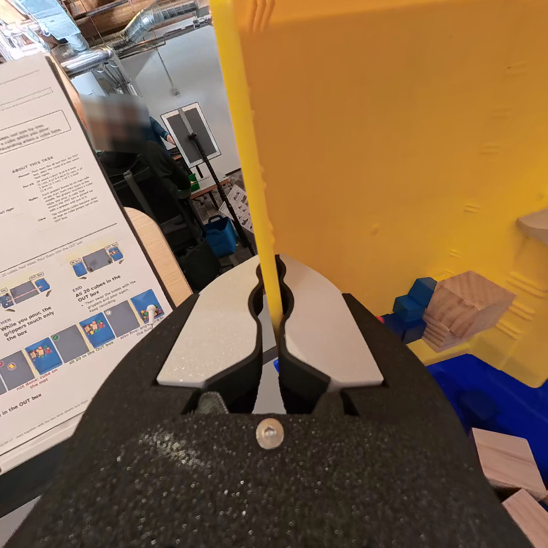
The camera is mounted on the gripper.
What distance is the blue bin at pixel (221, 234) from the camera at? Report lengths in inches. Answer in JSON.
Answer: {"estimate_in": 88.8}
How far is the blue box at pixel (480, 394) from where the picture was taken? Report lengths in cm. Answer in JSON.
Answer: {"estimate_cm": 24.6}
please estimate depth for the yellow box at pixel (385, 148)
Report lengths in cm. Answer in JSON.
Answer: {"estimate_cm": 16.2}
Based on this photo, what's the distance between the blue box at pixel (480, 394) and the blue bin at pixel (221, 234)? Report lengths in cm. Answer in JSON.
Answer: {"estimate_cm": 220.3}
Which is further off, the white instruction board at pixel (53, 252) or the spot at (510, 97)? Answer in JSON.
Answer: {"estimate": "white instruction board at pixel (53, 252)"}
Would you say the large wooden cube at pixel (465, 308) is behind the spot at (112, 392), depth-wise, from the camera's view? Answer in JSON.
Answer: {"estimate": true}
